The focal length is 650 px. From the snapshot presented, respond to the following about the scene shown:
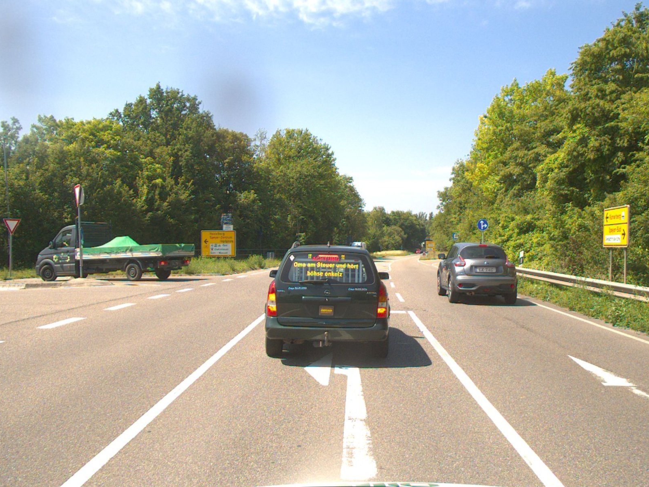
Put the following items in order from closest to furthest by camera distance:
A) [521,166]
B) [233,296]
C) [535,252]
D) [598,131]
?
[233,296], [598,131], [535,252], [521,166]

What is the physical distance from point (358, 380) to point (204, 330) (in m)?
4.61

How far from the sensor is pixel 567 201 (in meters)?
28.1

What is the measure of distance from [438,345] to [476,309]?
6096mm

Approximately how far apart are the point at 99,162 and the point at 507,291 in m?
39.9

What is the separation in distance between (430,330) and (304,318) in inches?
169

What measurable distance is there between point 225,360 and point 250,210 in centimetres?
5970

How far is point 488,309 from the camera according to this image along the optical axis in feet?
50.9

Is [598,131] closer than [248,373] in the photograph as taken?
No

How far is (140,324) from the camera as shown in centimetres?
1213

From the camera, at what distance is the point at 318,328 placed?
8120 millimetres

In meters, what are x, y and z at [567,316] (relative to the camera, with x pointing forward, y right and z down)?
(14.09, 5.31, 1.53)

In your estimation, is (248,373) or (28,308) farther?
(28,308)

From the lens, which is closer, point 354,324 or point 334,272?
point 354,324

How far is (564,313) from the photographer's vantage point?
1481 cm

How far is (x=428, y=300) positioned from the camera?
1799 centimetres

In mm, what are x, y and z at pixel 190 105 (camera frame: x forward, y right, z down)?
(61634, -12503, -12242)

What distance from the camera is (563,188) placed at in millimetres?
27502

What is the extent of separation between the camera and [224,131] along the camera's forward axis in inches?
2757

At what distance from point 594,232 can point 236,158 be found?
171 feet

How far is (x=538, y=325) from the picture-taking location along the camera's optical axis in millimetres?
12555

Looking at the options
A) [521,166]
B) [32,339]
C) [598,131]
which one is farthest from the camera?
[521,166]

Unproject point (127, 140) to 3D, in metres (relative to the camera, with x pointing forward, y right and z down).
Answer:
(58.11, -17.26, -8.62)
